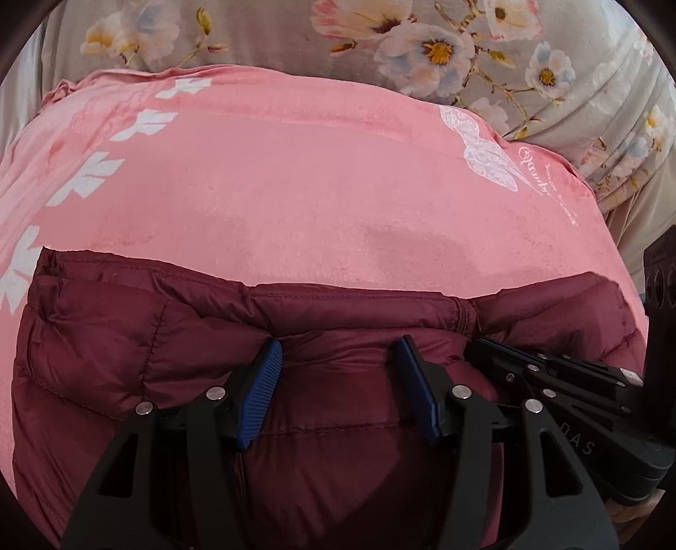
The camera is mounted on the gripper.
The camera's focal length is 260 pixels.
Okay, the maroon puffer jacket at [126, 338] versus the pink blanket at [295, 190]: which one's closer to the camera?
maroon puffer jacket
Distance of the surface at [444, 92] from the lens (mm)? Leave out the unit.
451
Depth estimate for the surface at [164, 244], please. Use mm. Leave out the unit.
160
Which one's nearer, the surface at [384, 463] or the surface at [376, 260]?
surface at [384, 463]
What's the camera-distance offset of the surface at [387, 157] beyond the surface at [187, 231] (mm)? Leave out the unit.
130
